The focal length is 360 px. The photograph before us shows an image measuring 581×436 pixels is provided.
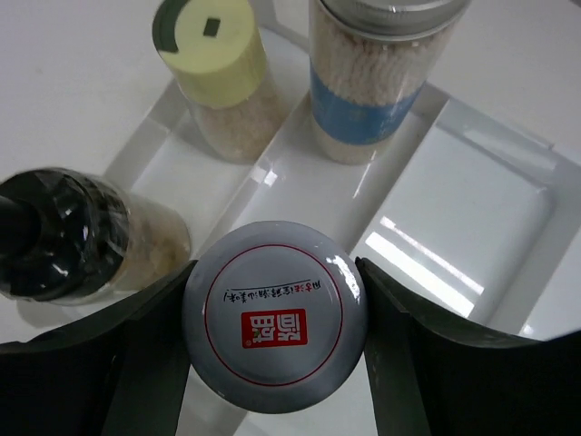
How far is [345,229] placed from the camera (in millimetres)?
249

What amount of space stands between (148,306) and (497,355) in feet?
0.268

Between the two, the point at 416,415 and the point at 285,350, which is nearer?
the point at 416,415

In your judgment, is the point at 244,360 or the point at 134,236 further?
the point at 134,236

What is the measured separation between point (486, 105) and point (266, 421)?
269mm

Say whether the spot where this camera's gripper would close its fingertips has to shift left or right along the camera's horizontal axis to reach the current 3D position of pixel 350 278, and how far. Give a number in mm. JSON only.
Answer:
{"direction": "right", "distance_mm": 24}

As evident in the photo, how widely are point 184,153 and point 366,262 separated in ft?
0.592

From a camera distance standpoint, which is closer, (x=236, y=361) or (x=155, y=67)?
(x=236, y=361)

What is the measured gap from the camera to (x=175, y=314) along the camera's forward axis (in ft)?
0.365

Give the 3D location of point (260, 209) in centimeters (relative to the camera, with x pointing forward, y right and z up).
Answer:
(25.4, -2.2, 0.8)

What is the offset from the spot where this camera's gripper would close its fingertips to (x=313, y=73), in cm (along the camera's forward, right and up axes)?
(2.4, 1.6, 9.1)

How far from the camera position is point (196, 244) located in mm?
253

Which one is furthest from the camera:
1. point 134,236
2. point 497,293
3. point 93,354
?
point 497,293

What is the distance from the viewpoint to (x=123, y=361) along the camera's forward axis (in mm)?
78

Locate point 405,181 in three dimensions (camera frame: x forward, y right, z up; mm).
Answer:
(251, 79, 28)

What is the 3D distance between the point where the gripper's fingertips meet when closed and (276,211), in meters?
0.107

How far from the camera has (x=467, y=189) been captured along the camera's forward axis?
0.816 feet

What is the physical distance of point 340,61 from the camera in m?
0.143

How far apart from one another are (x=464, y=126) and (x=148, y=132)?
8.55 inches

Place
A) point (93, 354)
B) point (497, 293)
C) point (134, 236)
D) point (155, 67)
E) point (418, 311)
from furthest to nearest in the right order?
point (155, 67)
point (497, 293)
point (134, 236)
point (418, 311)
point (93, 354)

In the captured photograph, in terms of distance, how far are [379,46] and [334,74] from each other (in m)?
0.030

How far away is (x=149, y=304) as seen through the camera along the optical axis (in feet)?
0.314

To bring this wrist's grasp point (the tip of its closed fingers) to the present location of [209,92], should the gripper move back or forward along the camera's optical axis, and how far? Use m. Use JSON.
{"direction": "forward", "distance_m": 0.022}

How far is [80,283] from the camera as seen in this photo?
0.494ft

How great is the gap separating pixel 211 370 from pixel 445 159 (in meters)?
0.216

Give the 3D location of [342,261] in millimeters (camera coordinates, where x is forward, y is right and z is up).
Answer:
(114, 16, -13)

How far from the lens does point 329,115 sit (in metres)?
0.193
